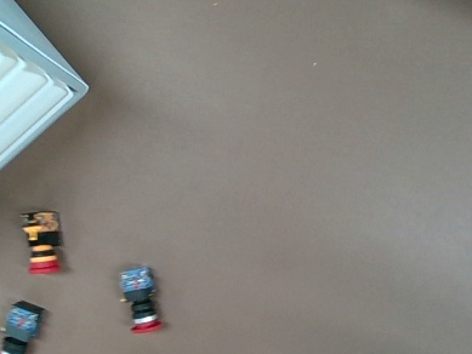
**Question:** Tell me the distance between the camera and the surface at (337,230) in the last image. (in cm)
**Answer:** 58.2 centimetres

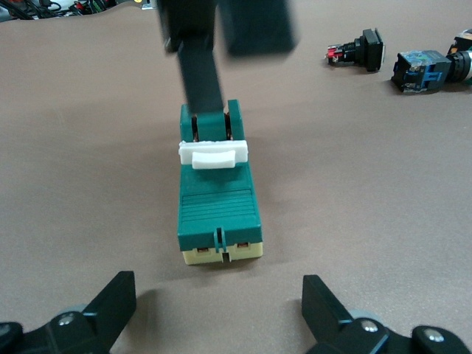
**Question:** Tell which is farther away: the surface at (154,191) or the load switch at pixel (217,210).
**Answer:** the surface at (154,191)

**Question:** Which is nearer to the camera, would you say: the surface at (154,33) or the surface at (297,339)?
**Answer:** the surface at (297,339)

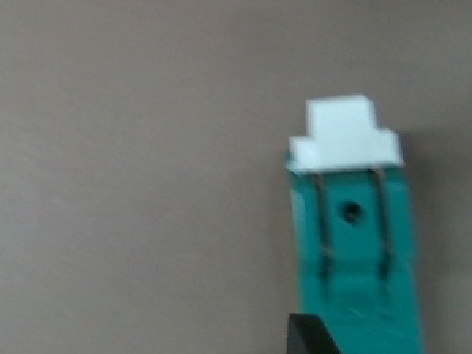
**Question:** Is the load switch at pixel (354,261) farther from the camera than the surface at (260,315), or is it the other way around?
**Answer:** the surface at (260,315)

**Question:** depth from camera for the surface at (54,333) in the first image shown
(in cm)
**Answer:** 57.4 centimetres

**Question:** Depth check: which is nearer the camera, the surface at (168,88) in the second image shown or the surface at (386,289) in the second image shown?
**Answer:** the surface at (386,289) in the second image shown

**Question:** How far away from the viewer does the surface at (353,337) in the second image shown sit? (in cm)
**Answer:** 9.6 centimetres

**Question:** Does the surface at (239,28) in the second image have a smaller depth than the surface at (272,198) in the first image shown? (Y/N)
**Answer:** Y

